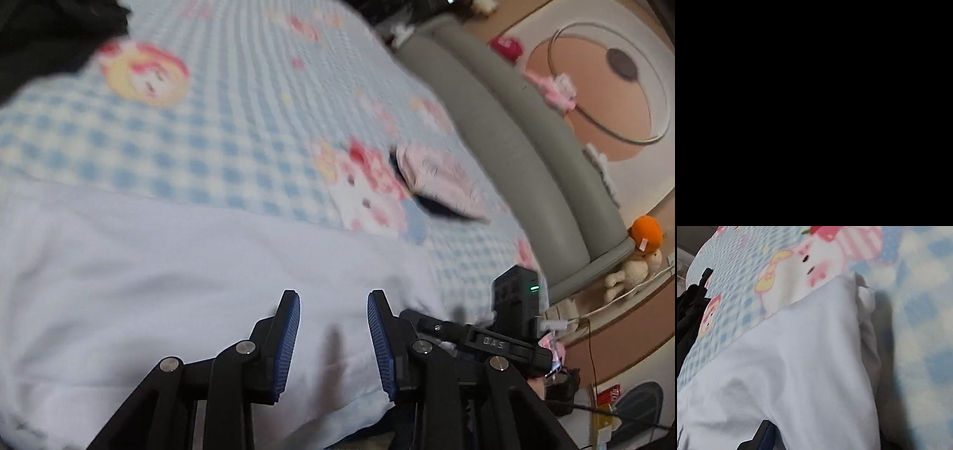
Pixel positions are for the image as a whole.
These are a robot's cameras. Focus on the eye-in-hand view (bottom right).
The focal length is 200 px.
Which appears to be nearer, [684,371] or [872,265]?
[872,265]

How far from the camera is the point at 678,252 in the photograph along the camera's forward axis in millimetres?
2246

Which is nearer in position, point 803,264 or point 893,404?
point 893,404

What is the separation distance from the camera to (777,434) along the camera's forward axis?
4.04 inches

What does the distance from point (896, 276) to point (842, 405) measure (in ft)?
0.26

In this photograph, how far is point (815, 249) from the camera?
0.20 metres

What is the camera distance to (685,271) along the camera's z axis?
216.0 cm

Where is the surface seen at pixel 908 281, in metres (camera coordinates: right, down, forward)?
(0.048, -0.032, 0.093)

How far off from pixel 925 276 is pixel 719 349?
0.25 metres

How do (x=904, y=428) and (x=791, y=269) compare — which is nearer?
(x=904, y=428)

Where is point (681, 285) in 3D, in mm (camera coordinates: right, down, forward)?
(-1813, -823, 2209)

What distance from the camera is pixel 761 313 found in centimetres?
20.6

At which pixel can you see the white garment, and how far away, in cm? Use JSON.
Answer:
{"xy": [791, 383], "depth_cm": 10.1}

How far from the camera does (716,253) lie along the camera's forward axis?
31.68 inches

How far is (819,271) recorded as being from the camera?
6.69 inches

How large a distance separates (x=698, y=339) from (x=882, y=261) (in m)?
0.38

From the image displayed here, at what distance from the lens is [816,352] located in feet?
0.32

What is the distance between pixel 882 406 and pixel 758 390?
0.08 m
